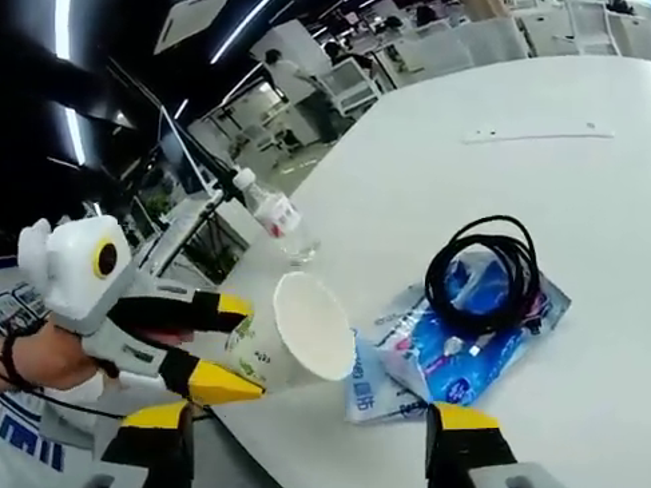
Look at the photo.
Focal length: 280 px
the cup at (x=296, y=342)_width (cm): 6.4
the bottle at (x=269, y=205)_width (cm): 5.4
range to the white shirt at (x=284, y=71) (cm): 302.2
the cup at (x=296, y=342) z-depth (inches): 6.0
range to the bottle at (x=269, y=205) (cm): 40.0
